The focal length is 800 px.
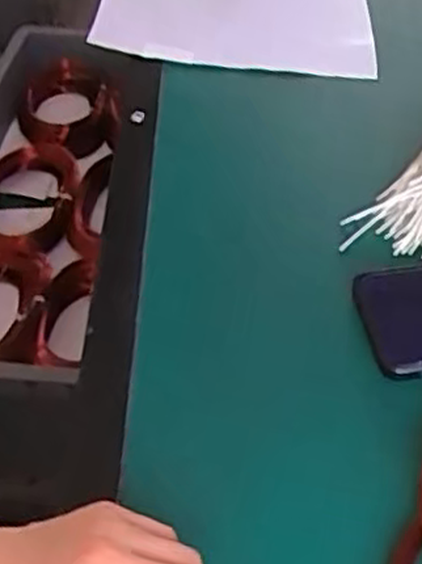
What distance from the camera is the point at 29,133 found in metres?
1.098

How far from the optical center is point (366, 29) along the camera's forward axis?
691 mm

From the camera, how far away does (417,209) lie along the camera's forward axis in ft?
1.770

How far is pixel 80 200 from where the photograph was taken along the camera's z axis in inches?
38.95

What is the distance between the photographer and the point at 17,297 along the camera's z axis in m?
0.949

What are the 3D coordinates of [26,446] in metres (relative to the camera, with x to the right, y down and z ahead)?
(-0.169, 0.150, 0.781)

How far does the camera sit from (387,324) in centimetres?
47.6

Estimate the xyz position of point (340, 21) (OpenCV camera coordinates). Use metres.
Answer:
(0.117, -0.236, 0.700)

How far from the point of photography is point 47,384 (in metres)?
0.781

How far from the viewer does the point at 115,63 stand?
44.59 inches

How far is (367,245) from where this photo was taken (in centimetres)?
54.2

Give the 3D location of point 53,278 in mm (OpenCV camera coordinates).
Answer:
(-179, -6, 941)
